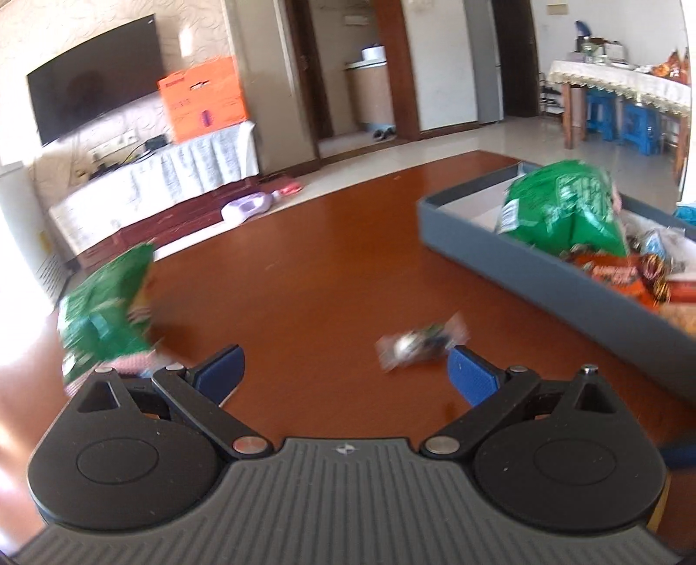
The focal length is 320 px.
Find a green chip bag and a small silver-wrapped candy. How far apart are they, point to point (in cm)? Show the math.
Green chip bag: at (105, 313), depth: about 18.3 cm
Small silver-wrapped candy: at (420, 343), depth: about 18.7 cm
Offset across the image: about 22.2 cm
Depth offset = 18.7 - 18.3 = 0.4 cm
Total distance = sqrt(offset across the image^2 + depth offset^2) = sqrt(22.2^2 + 0.4^2) = 22.2 cm
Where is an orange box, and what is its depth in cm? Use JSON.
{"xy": [202, 102], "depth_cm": 138.6}
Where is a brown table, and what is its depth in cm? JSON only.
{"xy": [313, 244], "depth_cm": 32.8}
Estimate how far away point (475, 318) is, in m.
0.20
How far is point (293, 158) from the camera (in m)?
2.20
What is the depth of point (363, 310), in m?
0.23
